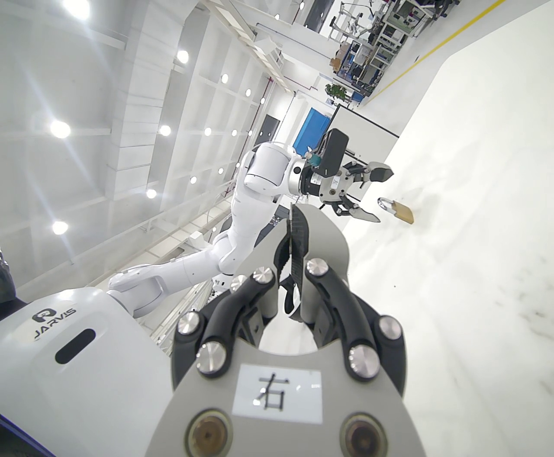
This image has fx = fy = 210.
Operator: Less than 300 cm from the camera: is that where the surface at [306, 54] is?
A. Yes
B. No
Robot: B
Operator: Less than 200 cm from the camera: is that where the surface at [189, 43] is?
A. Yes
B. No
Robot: B
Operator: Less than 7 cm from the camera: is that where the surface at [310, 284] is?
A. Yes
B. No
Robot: B
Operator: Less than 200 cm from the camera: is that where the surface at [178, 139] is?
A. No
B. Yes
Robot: A
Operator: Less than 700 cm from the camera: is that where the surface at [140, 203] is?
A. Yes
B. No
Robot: A
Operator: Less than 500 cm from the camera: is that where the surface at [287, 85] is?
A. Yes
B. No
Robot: B
